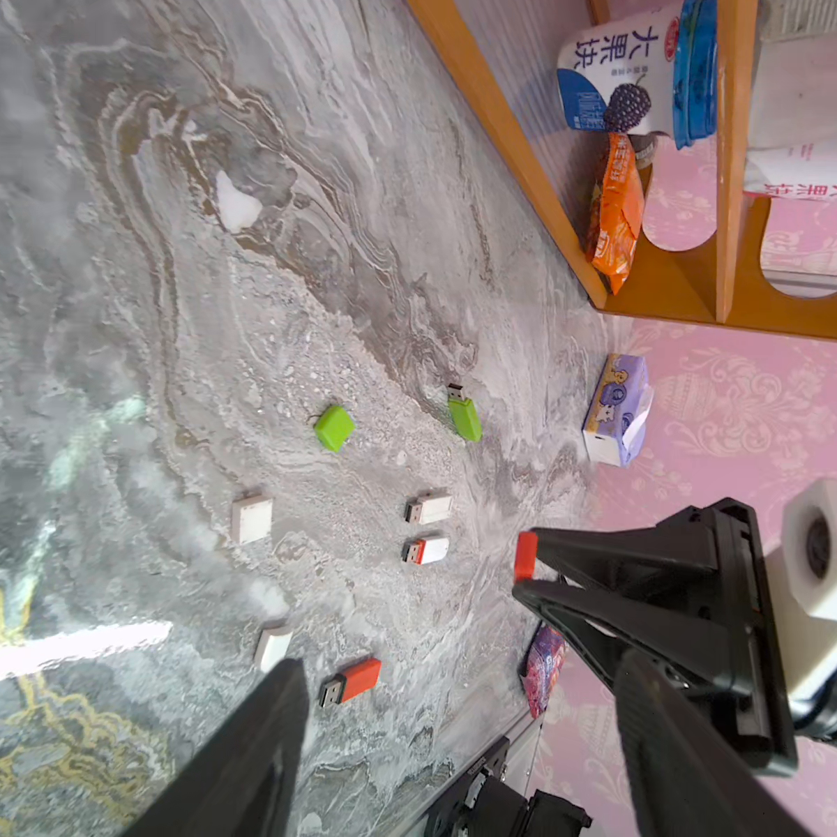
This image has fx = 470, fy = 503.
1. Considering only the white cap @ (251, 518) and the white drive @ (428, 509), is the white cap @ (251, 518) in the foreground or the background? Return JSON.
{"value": "the foreground"}
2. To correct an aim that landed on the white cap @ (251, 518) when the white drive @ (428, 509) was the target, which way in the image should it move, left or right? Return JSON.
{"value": "right"}
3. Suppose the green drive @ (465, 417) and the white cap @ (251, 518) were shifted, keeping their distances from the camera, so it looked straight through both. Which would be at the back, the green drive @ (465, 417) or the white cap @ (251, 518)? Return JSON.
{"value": "the green drive"}
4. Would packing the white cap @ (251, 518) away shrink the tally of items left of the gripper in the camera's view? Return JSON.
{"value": "yes"}
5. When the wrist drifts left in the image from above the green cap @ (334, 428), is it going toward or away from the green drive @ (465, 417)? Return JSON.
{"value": "away from"}
